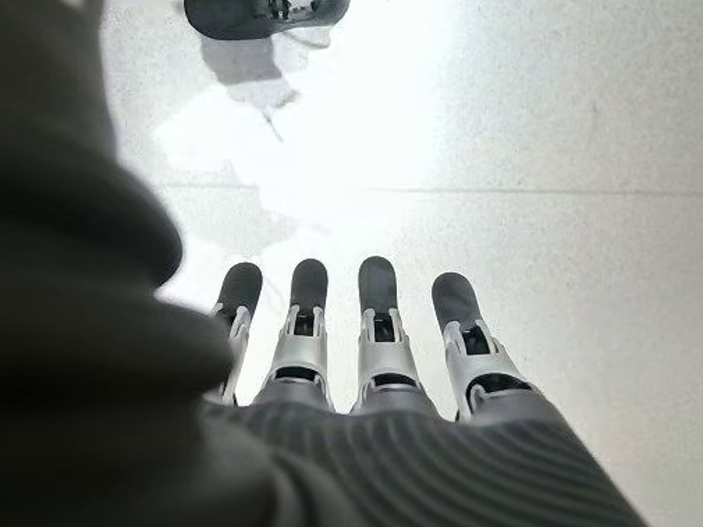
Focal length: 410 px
* **the spot at (507, 306) distance from viewpoint:** 614 millimeters
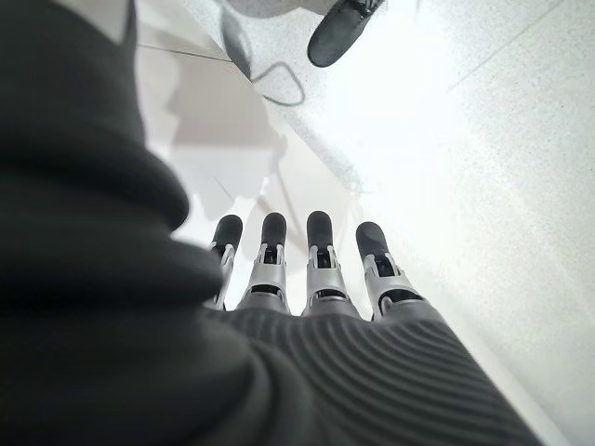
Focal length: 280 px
* **the spot at (414, 183) distance from viewpoint:** 575 millimeters
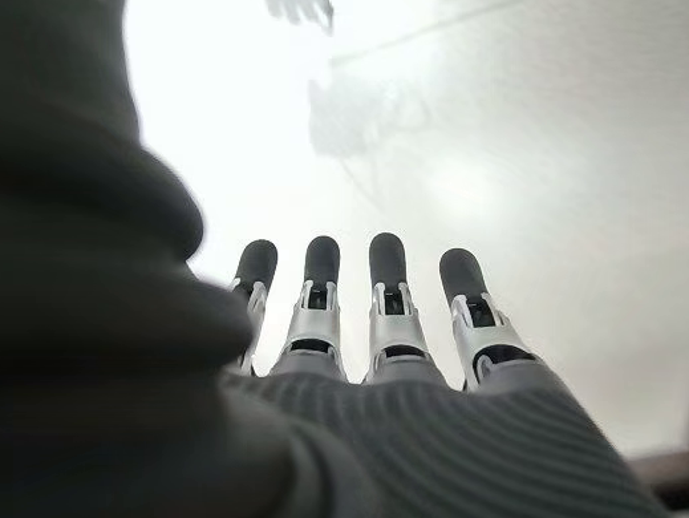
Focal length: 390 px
* **the spot at (313, 73) distance from viewpoint:** 560 millimeters
